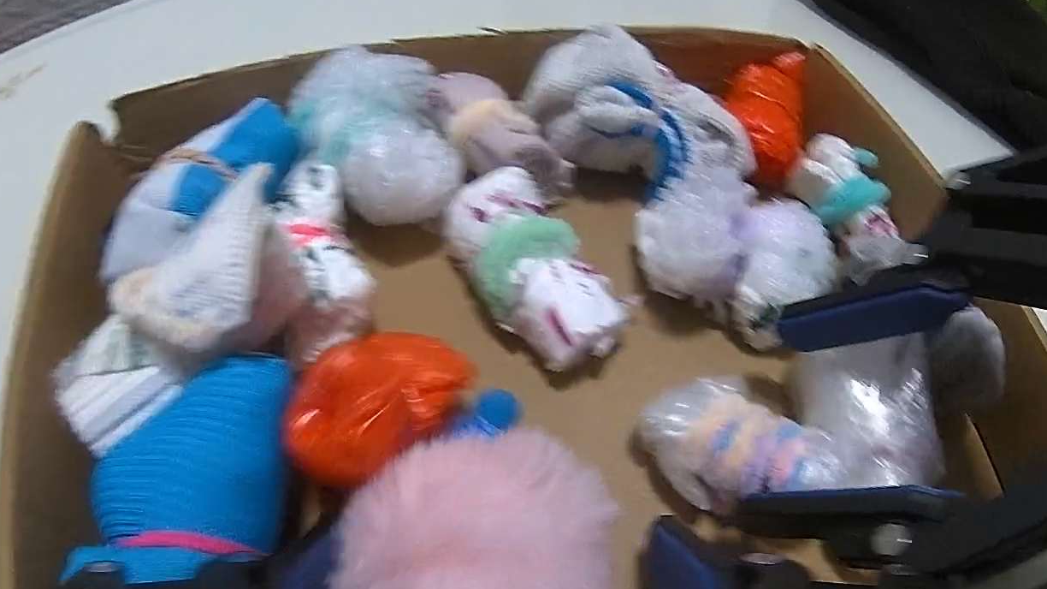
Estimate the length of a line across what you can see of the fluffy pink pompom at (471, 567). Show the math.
Actual size ≈ 5.7 cm
Endpoints: (331, 583), (609, 552)
Apparent size = √((609 - 331)² + (583 - 552)²) = 280 px
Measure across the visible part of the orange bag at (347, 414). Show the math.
Actual size ≈ 4.8 cm
Endpoints: (291, 454), (447, 345)
Apparent size = √((447 - 291)² + (454 - 345)²) = 190 px
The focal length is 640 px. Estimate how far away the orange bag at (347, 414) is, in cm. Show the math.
Depth = focal length × actual size / apparent size = 640 × 4.8 / 190 = 16.2 cm
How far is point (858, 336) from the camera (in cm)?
15.6
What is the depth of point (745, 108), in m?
0.237
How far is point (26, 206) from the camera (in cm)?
23.8
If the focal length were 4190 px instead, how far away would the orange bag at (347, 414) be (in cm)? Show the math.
Depth = focal length × actual size / apparent size = 4190 × 4.8 / 190 = 105.9 cm
